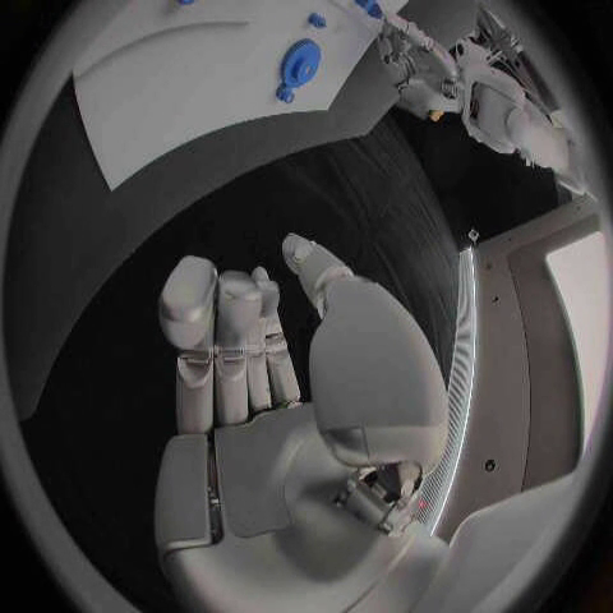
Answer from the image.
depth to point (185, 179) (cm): 18.4
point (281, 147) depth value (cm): 31.0
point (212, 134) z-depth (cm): 15.8
